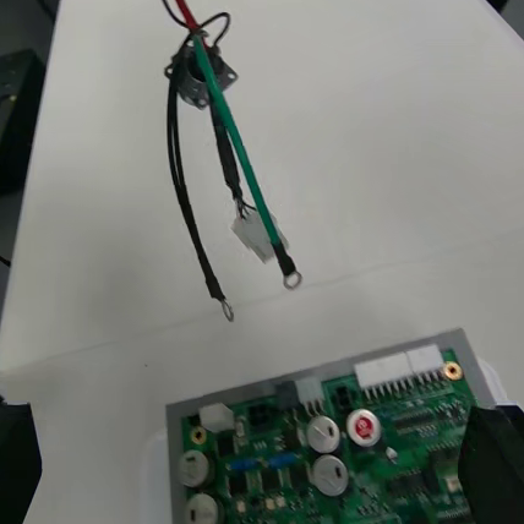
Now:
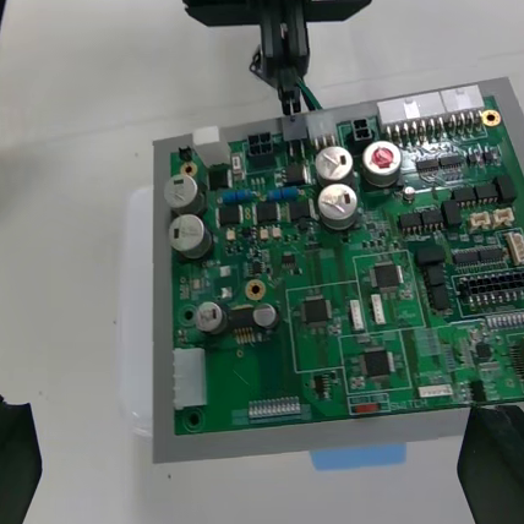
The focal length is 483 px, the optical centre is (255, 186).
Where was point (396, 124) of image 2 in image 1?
[372, 386]
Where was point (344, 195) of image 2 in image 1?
[335, 468]
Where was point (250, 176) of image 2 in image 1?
[253, 441]
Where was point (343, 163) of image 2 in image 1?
[331, 435]
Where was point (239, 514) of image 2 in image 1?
out of view
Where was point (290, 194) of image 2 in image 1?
[289, 459]
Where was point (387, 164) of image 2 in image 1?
[368, 435]
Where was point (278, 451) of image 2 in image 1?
out of view
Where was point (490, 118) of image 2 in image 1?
[452, 370]
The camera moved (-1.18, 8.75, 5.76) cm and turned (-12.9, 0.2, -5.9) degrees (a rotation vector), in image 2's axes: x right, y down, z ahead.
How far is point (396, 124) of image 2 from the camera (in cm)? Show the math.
In image 1: (372, 386)
Lens distortion: small
With the camera's turn undone = (372, 386) rotated by (12.9, -0.2, 5.9) degrees = (348, 278)
Parallax in y = 278 − 124 = 154 px
Pixels from centre = 278 − 186 = 92 px
Depth = (focal length × move down − pixels from centre × move ahead) / parallax = (483 × 8.75 − 92 × 5.76) / 154 = (4226.25 − 529.92) / 154 = 3696.33 / 154 = 24.0 cm
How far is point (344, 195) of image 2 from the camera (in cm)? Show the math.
In image 1: (335, 468)
Lens distortion: small
With the camera's turn undone = (335, 468) rotated by (12.9, -0.2, 5.9) degrees = (304, 343)
Parallax in y = 343 − 195 = 148 px
Pixels from centre = 343 − 186 = 157 px
Depth = (focal length × move down − pixels from centre × move ahead) / parallax = (483 × 8.75 − 157 × 5.76) / 148 = (4226.25 − 904.32) / 148 = 3321.93 / 148 = 22.4 cm
